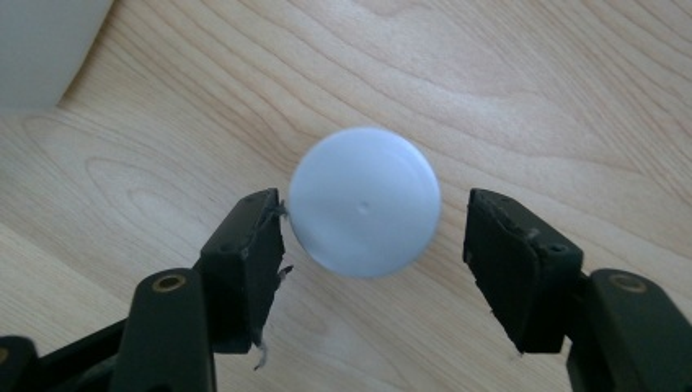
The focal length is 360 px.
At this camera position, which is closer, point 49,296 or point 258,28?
point 258,28

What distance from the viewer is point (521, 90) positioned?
0.137 m

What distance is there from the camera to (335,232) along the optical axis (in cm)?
9.2

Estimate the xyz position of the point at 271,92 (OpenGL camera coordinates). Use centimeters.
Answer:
(-2.9, 4.0, -13.9)

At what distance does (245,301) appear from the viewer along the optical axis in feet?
0.235

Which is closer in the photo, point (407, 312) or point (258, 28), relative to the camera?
point (258, 28)

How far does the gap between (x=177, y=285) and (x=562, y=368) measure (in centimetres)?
17.1

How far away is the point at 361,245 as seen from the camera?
0.343 feet

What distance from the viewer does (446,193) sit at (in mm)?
145

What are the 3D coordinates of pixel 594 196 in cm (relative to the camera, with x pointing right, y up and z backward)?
(10.2, -0.1, -14.4)

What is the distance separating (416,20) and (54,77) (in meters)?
0.133

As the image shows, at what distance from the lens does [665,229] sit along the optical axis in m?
0.146

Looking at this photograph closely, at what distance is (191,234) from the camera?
0.495 feet

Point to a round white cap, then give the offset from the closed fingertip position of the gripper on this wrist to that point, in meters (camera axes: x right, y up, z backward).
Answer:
(364, 201), offset (-0.004, 0.005, 0.022)

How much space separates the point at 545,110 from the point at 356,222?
0.098 metres

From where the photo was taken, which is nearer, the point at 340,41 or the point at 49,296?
the point at 340,41

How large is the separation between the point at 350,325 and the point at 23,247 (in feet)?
0.482

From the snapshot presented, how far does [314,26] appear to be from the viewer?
134 millimetres
